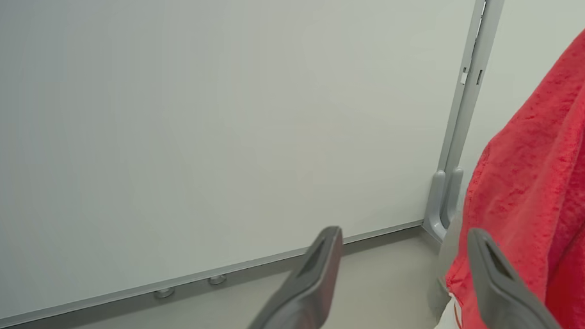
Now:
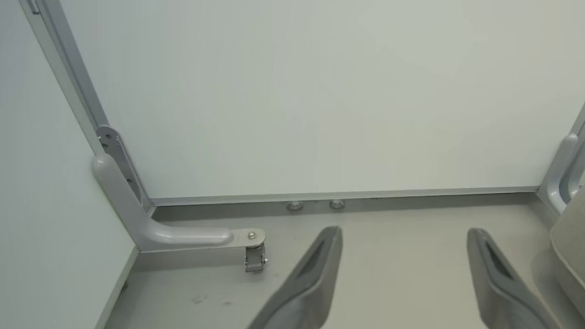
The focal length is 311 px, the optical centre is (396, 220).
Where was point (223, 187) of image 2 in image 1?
[63, 293]
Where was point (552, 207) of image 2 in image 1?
[435, 235]
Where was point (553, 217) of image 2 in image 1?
[438, 245]
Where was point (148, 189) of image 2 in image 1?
out of view
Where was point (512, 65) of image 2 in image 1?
[370, 120]
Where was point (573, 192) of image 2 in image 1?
[451, 218]
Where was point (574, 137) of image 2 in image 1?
[442, 173]
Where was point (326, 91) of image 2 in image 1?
[174, 169]
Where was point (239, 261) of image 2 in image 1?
out of view
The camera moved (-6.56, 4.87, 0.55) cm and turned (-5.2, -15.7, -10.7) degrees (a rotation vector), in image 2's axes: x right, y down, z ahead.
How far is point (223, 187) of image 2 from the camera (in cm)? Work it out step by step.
In image 1: (63, 293)
Lens distortion: too large to triangulate
Depth ≈ 63.5 cm
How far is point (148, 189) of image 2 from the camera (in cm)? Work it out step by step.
In image 1: out of view, so can't triangulate
Depth ≈ 59.7 cm
